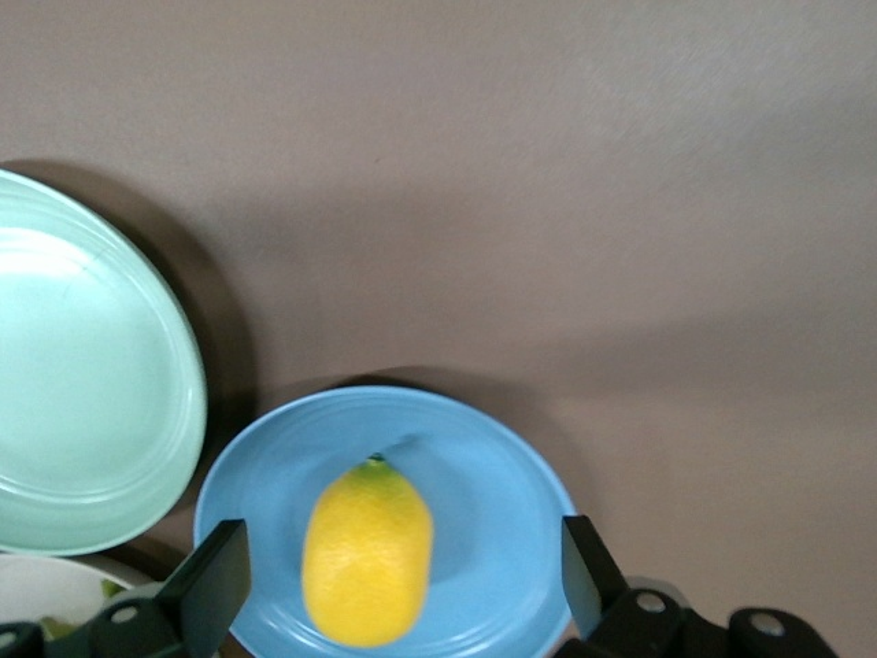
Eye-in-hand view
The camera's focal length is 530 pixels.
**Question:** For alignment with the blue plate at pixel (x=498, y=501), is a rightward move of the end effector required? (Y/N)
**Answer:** Y

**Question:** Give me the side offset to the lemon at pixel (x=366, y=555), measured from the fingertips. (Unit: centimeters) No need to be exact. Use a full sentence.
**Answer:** The horizontal offset in the image from the tool tip to the lemon at pixel (x=366, y=555) is 2 centimeters left.

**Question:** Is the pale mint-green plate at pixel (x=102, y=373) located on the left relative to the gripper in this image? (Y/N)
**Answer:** Y

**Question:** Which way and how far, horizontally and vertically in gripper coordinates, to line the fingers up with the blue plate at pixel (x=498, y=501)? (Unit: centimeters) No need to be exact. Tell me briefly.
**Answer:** Go 4 centimeters right and 4 centimeters down.

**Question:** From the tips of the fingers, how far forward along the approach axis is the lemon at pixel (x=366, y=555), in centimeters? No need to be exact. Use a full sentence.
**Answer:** Measured along the approach axis, the fingertips are short of the lemon at pixel (x=366, y=555) by 6 centimeters.

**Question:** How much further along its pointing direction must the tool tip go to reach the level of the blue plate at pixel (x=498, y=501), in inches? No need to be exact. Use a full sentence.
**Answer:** The blue plate at pixel (x=498, y=501) lies ahead of the gripper tips, along the gripper axis, by 4 inches.

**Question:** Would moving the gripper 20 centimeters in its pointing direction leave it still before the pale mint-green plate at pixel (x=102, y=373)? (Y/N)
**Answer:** N

